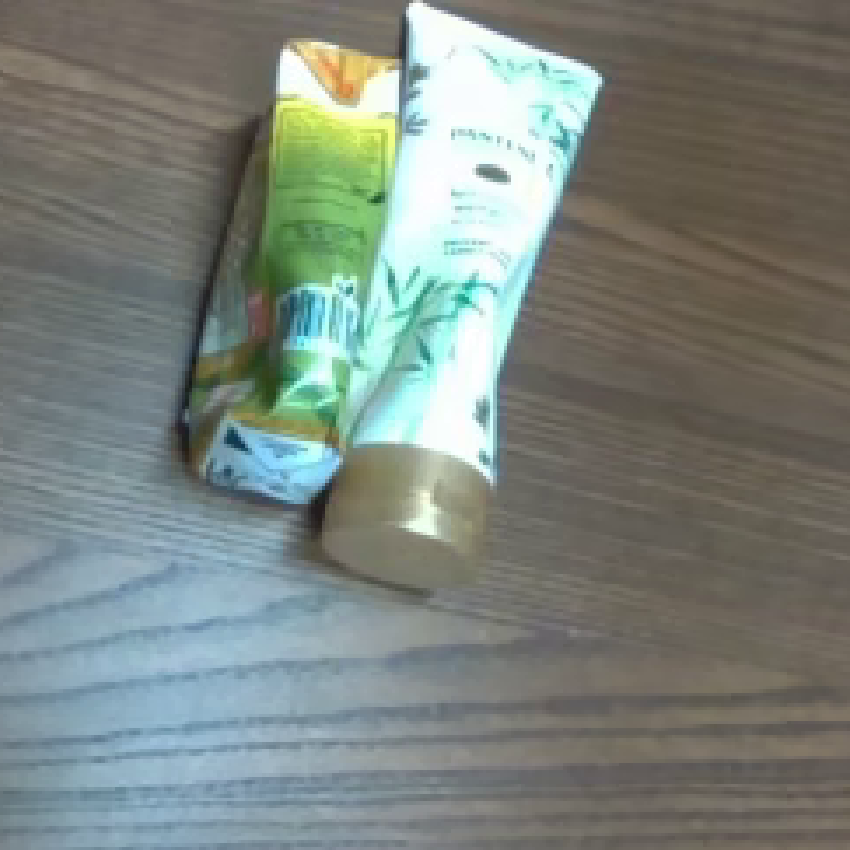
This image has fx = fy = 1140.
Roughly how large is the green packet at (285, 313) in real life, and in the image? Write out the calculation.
True span ≈ 14.0 cm
Edge pixels: (253, 492), (334, 48)
Span in the image = √((334 − 253)² + (492 − 48)²) = 451 px
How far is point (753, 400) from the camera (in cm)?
41.7
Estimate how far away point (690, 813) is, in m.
0.36
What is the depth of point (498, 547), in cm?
37.2
